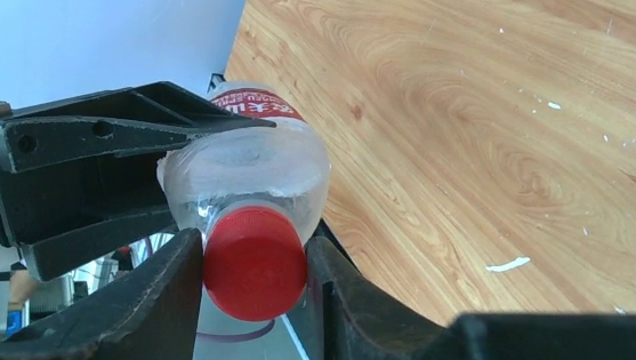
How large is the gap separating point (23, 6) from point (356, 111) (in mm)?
482

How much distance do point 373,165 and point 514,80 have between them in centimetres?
15.1

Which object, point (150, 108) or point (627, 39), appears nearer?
point (150, 108)

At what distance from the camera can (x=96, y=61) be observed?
700 millimetres

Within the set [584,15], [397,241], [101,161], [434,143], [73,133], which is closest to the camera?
[73,133]

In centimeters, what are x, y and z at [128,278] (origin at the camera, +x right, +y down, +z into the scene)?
(-4.0, 2.1, 10.0)

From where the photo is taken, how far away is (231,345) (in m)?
0.68

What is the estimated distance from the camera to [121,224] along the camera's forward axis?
23.0 centimetres

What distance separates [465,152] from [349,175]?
0.14 metres

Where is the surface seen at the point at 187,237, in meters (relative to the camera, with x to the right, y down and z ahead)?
(-0.036, 0.016, 0.133)

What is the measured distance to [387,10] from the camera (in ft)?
1.49

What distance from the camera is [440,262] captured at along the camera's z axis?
1.262 ft

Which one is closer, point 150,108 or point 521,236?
point 150,108

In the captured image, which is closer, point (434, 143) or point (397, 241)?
point (434, 143)

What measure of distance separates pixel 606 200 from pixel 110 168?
0.897 feet

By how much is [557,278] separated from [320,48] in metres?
0.34

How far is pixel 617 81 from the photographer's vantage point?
0.29 m

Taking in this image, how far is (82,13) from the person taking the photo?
2.155ft

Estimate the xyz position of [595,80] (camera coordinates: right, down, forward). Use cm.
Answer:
(16.0, -5.8, 29.8)

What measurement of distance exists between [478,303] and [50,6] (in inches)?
25.19

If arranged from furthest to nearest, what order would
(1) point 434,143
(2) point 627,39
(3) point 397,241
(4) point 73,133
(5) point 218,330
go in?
1. (5) point 218,330
2. (3) point 397,241
3. (1) point 434,143
4. (2) point 627,39
5. (4) point 73,133

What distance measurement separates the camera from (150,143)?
22.4 cm

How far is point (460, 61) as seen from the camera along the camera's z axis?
0.38 m
